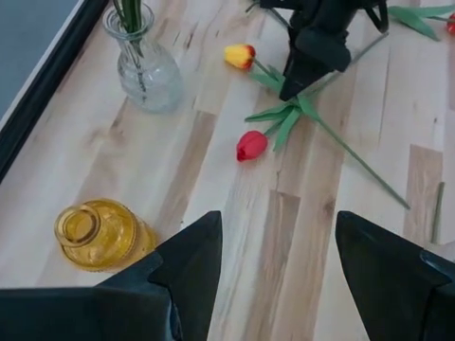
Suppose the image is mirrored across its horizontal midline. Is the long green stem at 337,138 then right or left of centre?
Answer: right
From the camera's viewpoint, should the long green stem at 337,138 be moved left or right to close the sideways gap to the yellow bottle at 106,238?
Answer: left
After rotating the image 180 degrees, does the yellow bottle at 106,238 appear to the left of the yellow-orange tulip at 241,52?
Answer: no
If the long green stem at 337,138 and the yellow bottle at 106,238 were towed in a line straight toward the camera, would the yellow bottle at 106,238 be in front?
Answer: yes
